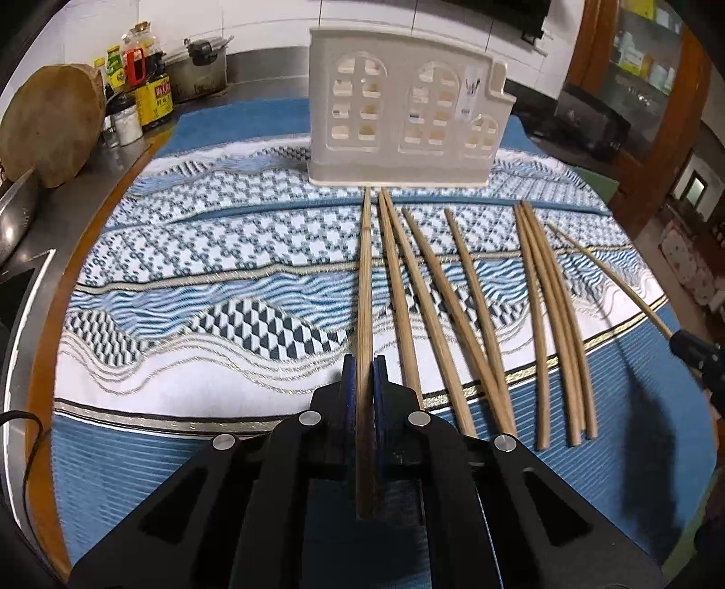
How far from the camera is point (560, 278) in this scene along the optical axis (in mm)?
194

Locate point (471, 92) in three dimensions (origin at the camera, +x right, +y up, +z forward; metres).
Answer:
(0.089, 0.168, 0.178)

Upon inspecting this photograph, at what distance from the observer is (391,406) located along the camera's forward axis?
0.086m

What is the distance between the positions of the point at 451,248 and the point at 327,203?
0.106 meters

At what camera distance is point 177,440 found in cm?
10.5

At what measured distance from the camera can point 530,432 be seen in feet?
0.412

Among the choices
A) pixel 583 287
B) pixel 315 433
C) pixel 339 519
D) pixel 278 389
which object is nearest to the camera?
pixel 315 433

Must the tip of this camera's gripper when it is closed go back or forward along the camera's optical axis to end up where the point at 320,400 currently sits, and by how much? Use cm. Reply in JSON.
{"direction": "back", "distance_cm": 4.1}

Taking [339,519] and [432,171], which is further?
[432,171]

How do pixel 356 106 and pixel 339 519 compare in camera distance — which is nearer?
pixel 339 519

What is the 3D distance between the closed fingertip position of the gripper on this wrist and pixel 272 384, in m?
0.049

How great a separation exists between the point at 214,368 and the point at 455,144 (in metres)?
0.257

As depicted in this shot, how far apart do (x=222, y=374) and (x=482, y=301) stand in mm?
164

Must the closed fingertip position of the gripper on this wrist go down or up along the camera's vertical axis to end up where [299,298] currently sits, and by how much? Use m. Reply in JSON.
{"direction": "up", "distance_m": 0.032}

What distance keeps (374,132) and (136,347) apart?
0.771 ft

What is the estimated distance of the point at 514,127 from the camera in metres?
0.441

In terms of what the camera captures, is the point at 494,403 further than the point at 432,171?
No

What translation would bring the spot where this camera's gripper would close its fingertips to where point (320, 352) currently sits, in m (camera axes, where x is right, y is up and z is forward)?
(-0.024, 0.003, 0.015)

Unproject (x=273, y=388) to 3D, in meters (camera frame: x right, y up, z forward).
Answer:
(-0.047, -0.049, 0.132)

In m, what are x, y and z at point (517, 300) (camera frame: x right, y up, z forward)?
(0.111, -0.005, 0.184)

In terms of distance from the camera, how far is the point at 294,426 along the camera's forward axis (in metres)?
0.071

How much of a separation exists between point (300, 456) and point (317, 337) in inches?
3.61

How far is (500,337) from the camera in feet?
0.538

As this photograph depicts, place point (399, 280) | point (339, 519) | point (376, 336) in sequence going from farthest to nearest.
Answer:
point (399, 280), point (376, 336), point (339, 519)

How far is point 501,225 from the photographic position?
0.236 m

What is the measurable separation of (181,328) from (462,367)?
16.9cm

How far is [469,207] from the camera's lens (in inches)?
9.63
